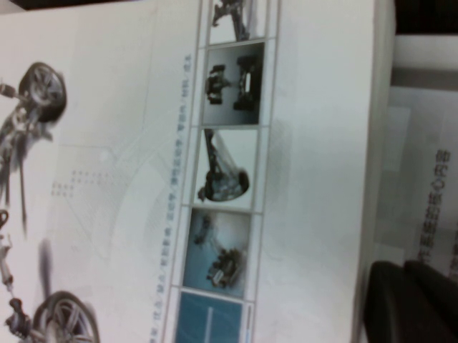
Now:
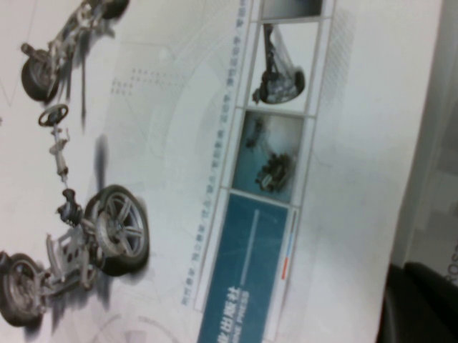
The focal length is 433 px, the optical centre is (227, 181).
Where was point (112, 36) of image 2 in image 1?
[50, 139]
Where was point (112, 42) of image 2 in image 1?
[50, 145]
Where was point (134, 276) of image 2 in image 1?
out of view
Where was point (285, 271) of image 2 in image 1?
out of view
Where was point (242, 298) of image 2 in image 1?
out of view
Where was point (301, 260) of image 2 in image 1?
out of view
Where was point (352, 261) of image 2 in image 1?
out of view
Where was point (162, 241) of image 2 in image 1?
out of view
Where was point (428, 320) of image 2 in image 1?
on the gripper
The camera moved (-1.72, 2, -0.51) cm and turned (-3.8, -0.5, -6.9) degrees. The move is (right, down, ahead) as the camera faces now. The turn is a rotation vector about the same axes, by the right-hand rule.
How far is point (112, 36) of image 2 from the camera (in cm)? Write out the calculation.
In image 1: (50, 139)
Lens distortion: small
Without the rotation = (50, 139) rotated by (3.8, 0.5, 6.9) degrees = (61, 89)
Parallax in y = 89 - 36 = 53 px
Pixels from centre = 89 - 181 = -92 px
Depth = (focal length · move down - pixels from centre · move ahead) / parallax = (433 · 2 - (-92) · (-0.51)) / 53 = (866 - 46.92) / 53 = 819.08 / 53 = 15.5 cm
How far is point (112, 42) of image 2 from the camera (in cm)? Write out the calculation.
In image 1: (50, 145)
Lens distortion: small
Without the rotation = (50, 145) rotated by (3.8, 0.5, 6.9) degrees = (60, 95)
Parallax in y = 95 - 42 = 53 px
Pixels from centre = 95 - 181 = -86 px
Depth = (focal length · move down - pixels from centre · move ahead) / parallax = (433 · 2 - (-86) · (-0.51)) / 53 = (866 - 43.86) / 53 = 822.14 / 53 = 15.5 cm
